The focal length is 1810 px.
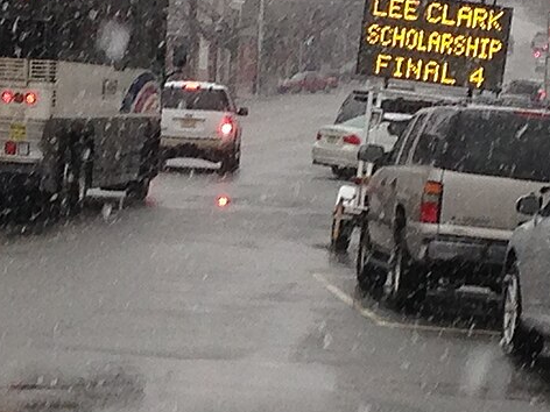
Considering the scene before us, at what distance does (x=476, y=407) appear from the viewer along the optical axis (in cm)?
1116

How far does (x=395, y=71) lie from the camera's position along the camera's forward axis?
24263mm

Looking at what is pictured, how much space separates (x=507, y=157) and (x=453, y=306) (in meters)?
2.26

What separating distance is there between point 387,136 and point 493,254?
16391 mm

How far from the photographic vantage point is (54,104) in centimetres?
2267

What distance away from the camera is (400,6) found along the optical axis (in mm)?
23974

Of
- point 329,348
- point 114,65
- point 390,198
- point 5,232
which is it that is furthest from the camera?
point 114,65

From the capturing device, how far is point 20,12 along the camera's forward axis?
2269cm

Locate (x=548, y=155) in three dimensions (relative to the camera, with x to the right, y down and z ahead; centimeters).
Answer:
(238, -44, 1582)

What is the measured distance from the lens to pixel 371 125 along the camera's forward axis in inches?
934

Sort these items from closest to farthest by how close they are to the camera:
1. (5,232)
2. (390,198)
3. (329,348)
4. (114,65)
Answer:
(329,348) < (390,198) < (5,232) < (114,65)

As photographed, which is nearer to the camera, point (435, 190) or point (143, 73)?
point (435, 190)

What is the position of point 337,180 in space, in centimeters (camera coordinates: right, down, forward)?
(129, -52, 3762)

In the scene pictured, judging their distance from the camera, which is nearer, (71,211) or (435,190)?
(435,190)

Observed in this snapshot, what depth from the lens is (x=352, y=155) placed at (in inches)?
1467

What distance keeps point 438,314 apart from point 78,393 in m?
6.16

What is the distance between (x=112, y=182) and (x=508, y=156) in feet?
38.0

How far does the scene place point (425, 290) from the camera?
16.5 metres

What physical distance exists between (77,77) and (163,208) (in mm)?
3793

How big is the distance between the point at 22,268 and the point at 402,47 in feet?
26.2

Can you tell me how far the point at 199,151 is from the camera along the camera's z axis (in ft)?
121

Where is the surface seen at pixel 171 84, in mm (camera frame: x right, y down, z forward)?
(-2124, -2508, 37229)

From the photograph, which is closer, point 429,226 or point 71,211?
point 429,226
